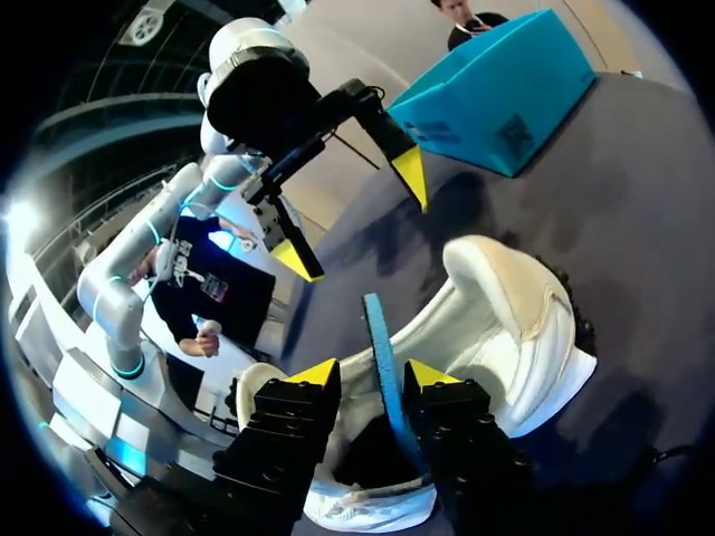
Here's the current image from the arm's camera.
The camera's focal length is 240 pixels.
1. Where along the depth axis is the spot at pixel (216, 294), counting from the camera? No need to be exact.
32 inches
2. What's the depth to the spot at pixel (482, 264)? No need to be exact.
3 inches
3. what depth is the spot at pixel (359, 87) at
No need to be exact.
5 inches
